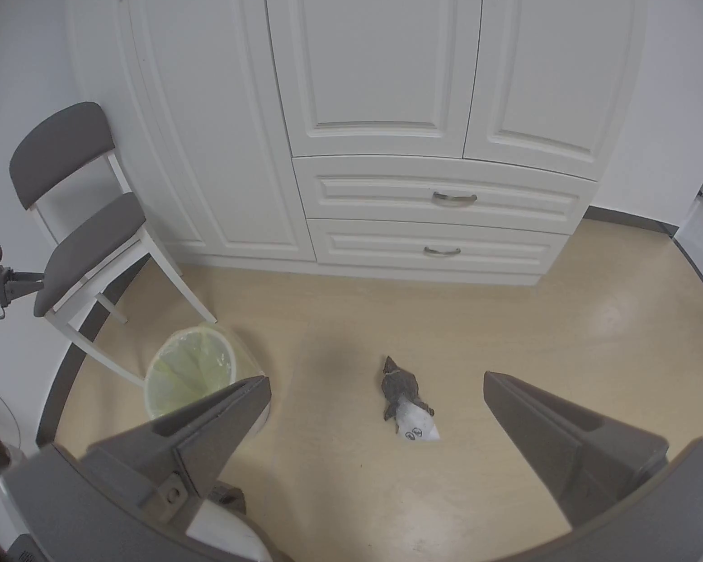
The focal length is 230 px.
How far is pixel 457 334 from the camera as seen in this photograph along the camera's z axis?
661 millimetres

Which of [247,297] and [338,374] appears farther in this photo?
[247,297]

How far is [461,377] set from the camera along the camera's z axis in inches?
22.71

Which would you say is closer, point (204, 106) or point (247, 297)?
point (204, 106)

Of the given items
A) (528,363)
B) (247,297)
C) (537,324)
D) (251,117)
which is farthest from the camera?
(247,297)

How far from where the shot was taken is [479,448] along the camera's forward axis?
1.482 feet

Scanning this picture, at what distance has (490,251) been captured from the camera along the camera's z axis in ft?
2.062

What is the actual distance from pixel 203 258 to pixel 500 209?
1.094 meters

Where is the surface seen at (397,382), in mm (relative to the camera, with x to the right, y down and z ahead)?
(99, 225, 493)

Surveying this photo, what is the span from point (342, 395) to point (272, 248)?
0.515 metres

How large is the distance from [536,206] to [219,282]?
110.9 cm

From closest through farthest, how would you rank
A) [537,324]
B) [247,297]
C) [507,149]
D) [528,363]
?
1. [507,149]
2. [528,363]
3. [537,324]
4. [247,297]

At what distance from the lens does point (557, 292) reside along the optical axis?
0.699 meters

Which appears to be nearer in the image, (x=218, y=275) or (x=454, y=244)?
(x=454, y=244)

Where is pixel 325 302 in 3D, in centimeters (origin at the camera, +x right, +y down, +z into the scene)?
(-8.7, 7.1, 78.9)

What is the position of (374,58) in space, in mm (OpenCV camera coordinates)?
(34, -411, 324)

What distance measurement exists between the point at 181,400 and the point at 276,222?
0.535m

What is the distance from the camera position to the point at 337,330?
71.5 centimetres

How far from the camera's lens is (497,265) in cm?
66.8

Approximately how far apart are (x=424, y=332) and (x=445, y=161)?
47.8 centimetres

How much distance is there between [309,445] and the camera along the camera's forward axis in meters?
0.511

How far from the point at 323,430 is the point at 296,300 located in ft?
1.379

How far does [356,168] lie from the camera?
50.8 centimetres
